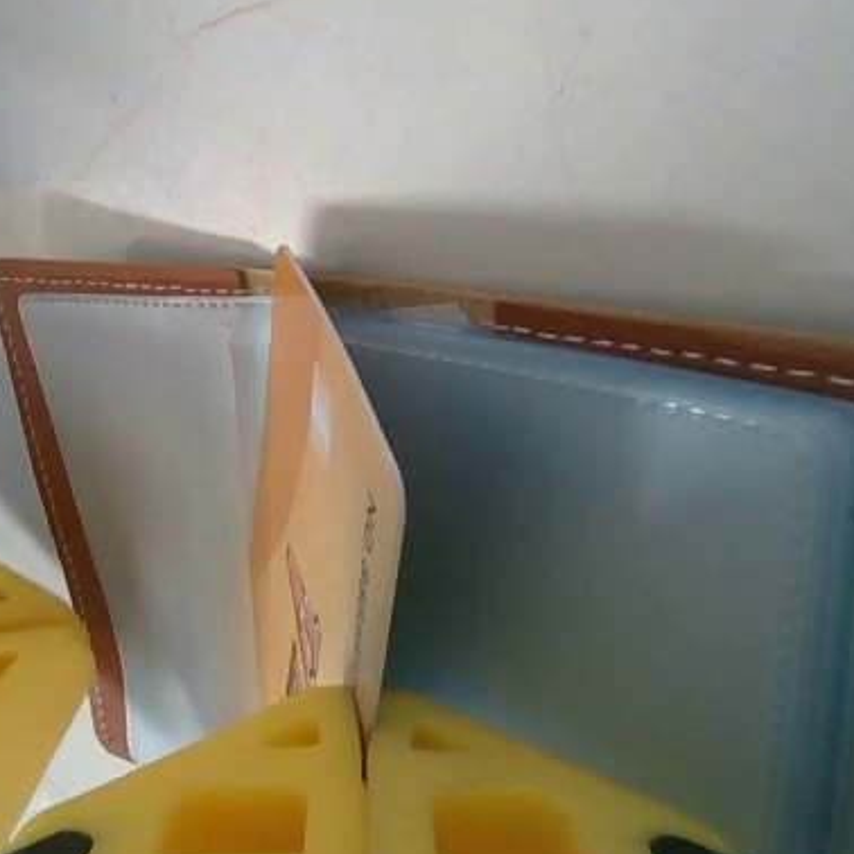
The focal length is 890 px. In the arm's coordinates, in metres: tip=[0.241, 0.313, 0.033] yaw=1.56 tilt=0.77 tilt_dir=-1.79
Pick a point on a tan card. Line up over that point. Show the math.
Tan card: at (328, 489)
Spot straight below the gripper: (412, 704)
Error right in the image ≈ -0.007 m
Error up in the image ≈ 0.026 m
Image right, in the arm's axes = (cos(yaw), sin(yaw)) = (cos(1.56), sin(1.56)) = (0.011, 1.000)
Image up, in the arm's axes = (-sin(yaw), cos(yaw)) = (-1.000, 0.011)
Move = error right * image right + error up * image up = -0.007 * (0.011, 1.000) + 0.026 * (-1.000, 0.011) = (-0.026, -0.007) m
Goal = tip + move = (0.241, 0.313) + (-0.026, -0.007) = (0.215, 0.306) m
Length of the move = sqrt((-0.026)^2 + (-0.007)^2) = 0.027 m
Lined up before the move (within 0.02 m)? 0.027 >= 0.02, so no
